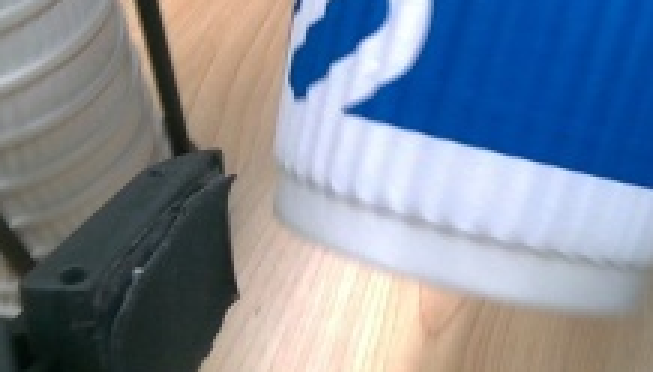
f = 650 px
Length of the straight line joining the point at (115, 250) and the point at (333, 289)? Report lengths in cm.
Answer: Close to 16.4 centimeters.
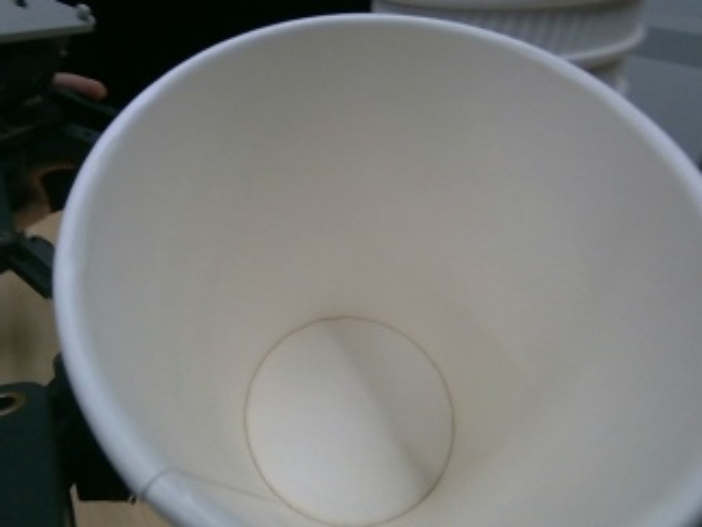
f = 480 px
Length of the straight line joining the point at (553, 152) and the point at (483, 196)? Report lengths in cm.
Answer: Close to 1.7 centimeters.
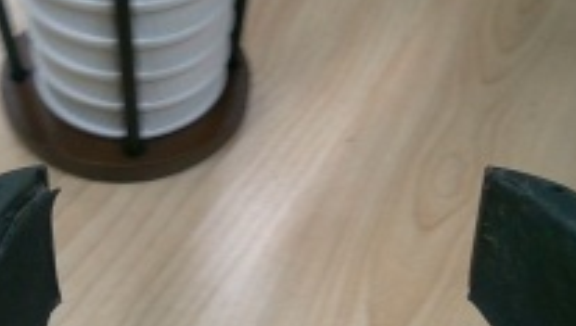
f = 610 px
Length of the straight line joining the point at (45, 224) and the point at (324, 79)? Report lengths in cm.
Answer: Close to 20.7 centimeters.
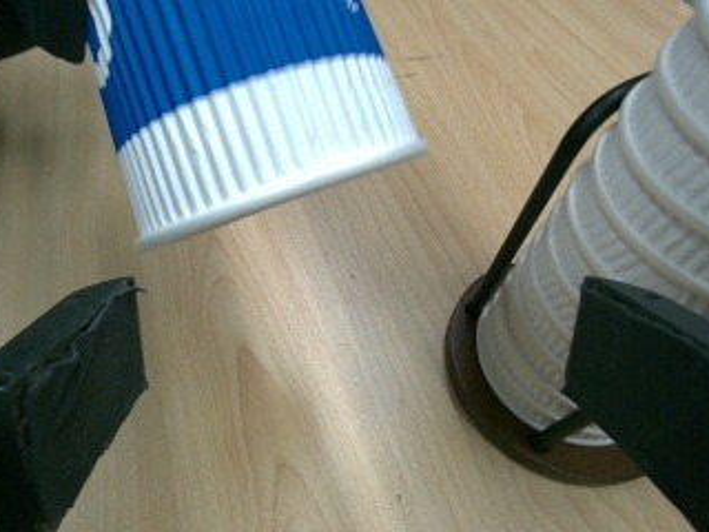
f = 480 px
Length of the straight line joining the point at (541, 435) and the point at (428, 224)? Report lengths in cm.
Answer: Close to 12.9 centimeters.
